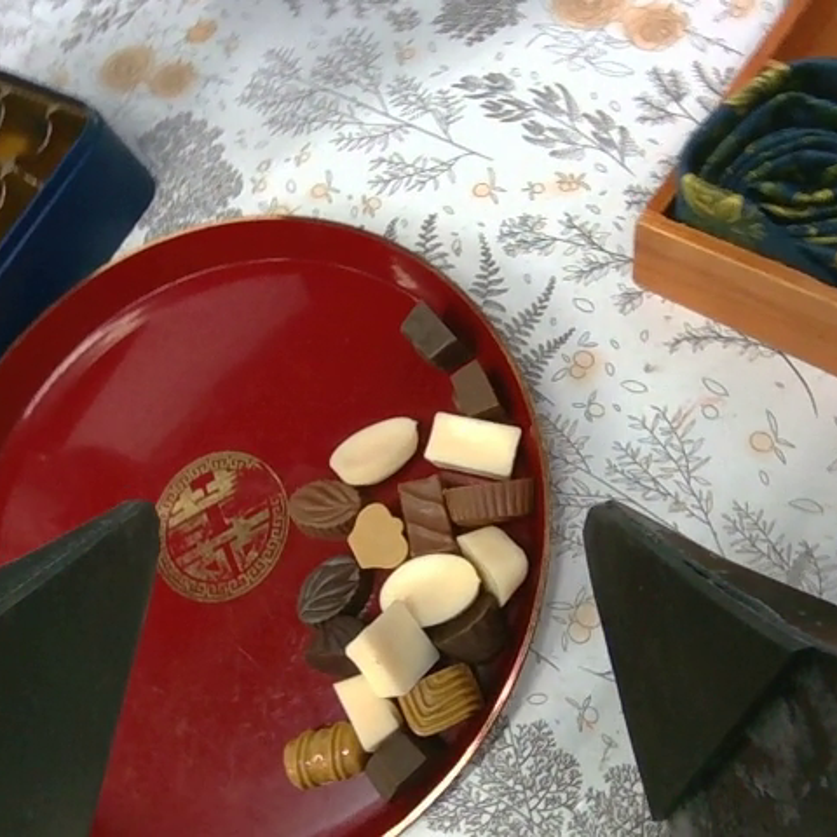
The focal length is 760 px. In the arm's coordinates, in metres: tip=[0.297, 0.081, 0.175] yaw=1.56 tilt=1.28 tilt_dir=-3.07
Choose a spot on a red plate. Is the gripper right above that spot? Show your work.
Red plate: pixel (196, 375)
Spot straight below the gripper: (477, 620)
Gap right in the picture ≈ -0.139 m
Gap up in the picture ≈ 0.130 m
Picture right, in the arm's axes = (cos(yaw), sin(yaw)) = (cos(1.56), sin(1.56)) = (0.011, 1.000)
Picture up, in the arm's axes = (-sin(yaw), cos(yaw)) = (-1.000, 0.011)
Move = gap right × picture right + gap up × picture up = -0.139 × (0.011, 1.000) + 0.130 × (-1.000, 0.011) = (-0.132, -0.138) m
New position = tip + move = (0.297, 0.081) + (-0.132, -0.138) = (0.165, -0.057) m
Length of the move = √((-0.132)² + (-0.138)²) = 0.191 m
Lined up (within 0.02 m)? 0.191 ≥ 0.02, so no
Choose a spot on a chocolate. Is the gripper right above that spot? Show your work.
Chocolate: pixel (426, 332)
Spot straight below the gripper: (477, 620)
Gap right in the picture ≈ -0.015 m
Gap up in the picture ≈ 0.122 m
Picture right, in the arm's axes = (cos(yaw), sin(yaw)) = (cos(1.56), sin(1.56)) = (0.011, 1.000)
Picture up, in the arm's axes = (-sin(yaw), cos(yaw)) = (-1.000, 0.011)
Move = gap right × picture right + gap up × picture up = -0.015 × (0.011, 1.000) + 0.122 × (-1.000, 0.011) = (-0.122, -0.014) m
New position = tip + move = (0.297, 0.081) + (-0.122, -0.014) = (0.175, 0.067) m
Length of the move = √((-0.122)² + (-0.014)²) = 0.123 m
Lined up (within 0.02 m)? 0.123 ≥ 0.02, so no
